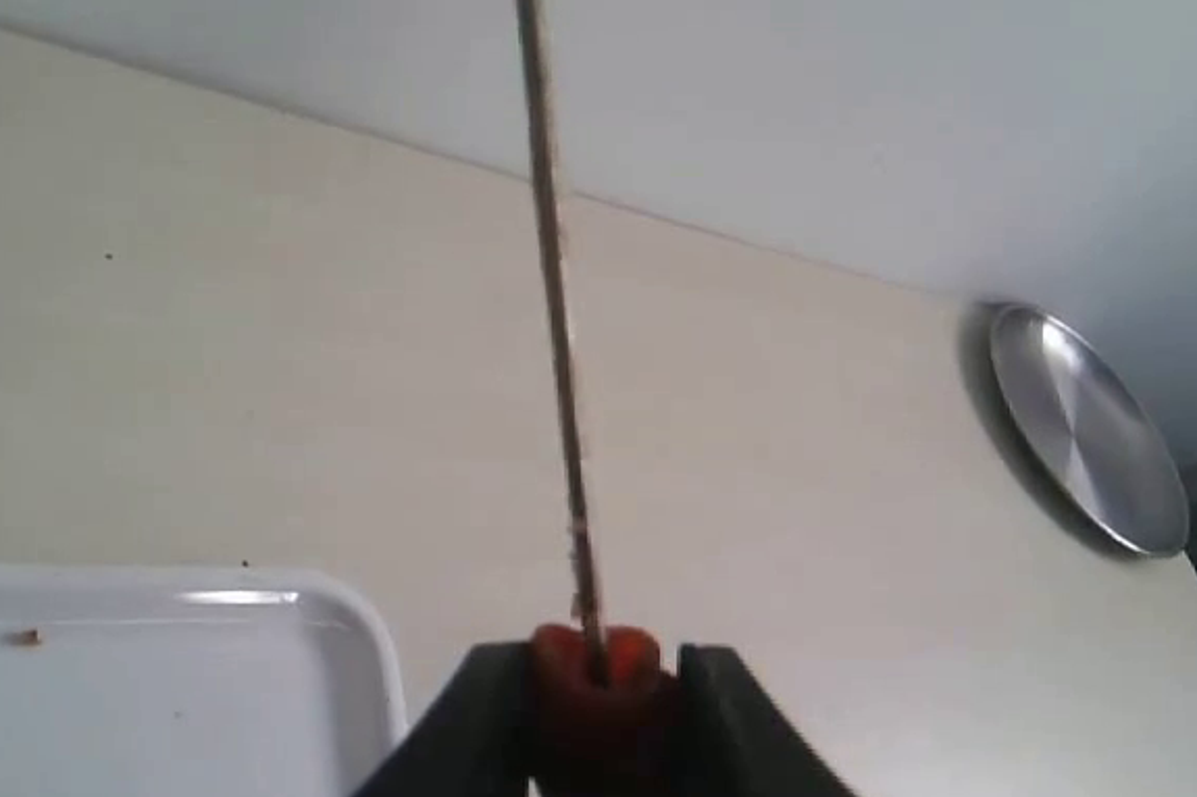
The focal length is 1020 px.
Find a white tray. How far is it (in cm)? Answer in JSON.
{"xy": [138, 758], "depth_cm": 27.8}
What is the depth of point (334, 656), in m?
0.322
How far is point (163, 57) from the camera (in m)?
0.410
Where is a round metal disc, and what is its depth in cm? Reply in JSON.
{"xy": [1087, 429], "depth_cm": 76.5}
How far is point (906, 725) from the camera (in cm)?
47.6
